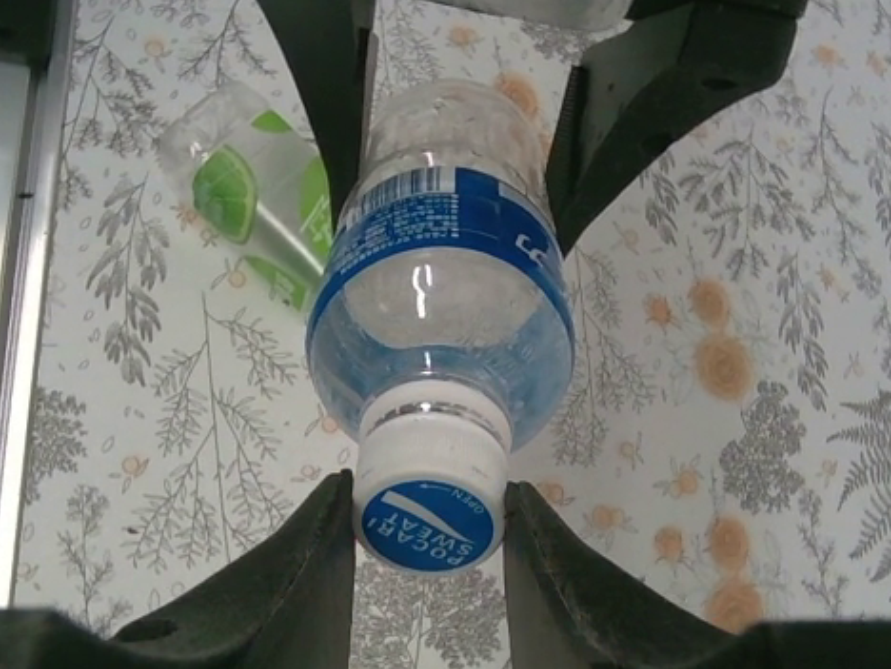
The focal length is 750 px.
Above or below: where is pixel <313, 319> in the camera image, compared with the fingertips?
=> In the camera image, pixel <313, 319> is above the fingertips.
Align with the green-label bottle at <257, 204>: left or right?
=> Pretty sure it's left.
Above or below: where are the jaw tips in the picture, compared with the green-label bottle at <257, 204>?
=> In the picture, the jaw tips are below the green-label bottle at <257, 204>.
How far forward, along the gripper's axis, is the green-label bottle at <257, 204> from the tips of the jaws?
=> 203 millimeters in the pointing direction.
